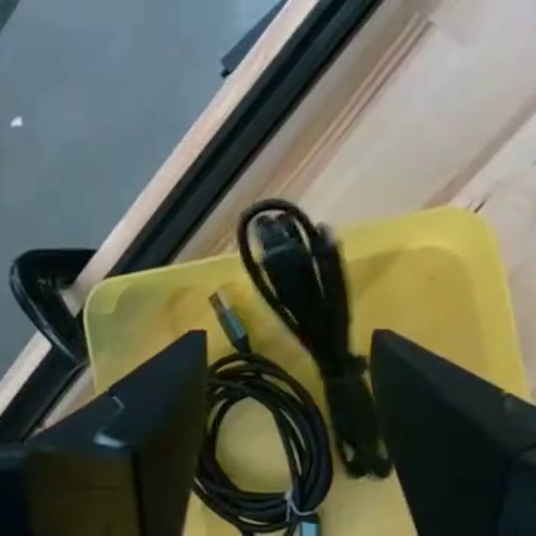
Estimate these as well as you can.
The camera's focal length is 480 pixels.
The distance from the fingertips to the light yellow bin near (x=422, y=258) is 156 mm.
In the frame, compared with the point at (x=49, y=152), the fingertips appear lower.
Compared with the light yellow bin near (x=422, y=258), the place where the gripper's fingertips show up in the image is lower.
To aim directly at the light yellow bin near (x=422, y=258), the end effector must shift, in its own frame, down.
